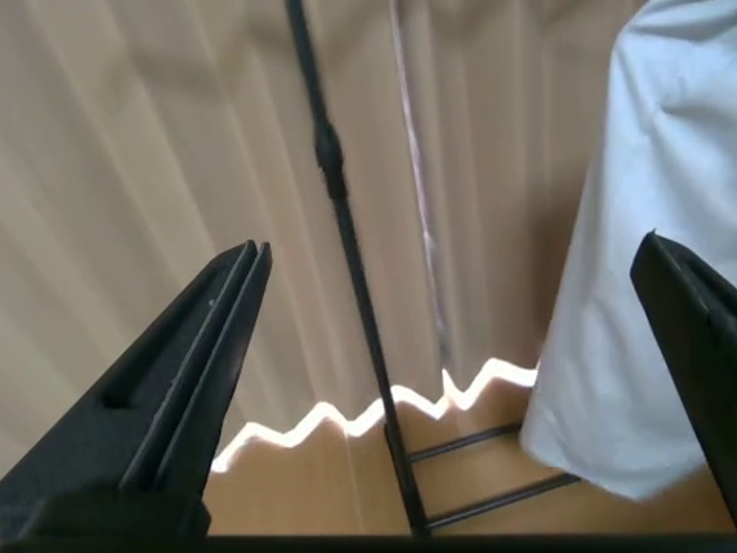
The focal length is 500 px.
Question: Which one is less deep in the scene, the surface at (367, 369) or the surface at (421, 166)?
Answer: The surface at (421, 166) is nearer the lens.

Question: Which one is less deep in the scene, the surface at (426, 440) or the surface at (89, 142)?
Answer: The surface at (89, 142) is nearer the lens.

Question: Which one is less deep in the scene, the surface at (539, 526) or the surface at (430, 473)?
Answer: The surface at (539, 526) is nearer the lens.

Question: What's the camera's distance to the surface at (5, 438)?
Answer: I'd estimate 118.8 centimetres.

Question: How far is the surface at (89, 142) from the surface at (426, 440)?
Answer: Straight line: 96.3 centimetres.

Question: how far apart the surface at (539, 526) and the surface at (5, 438)
Answer: About 119.8 centimetres.

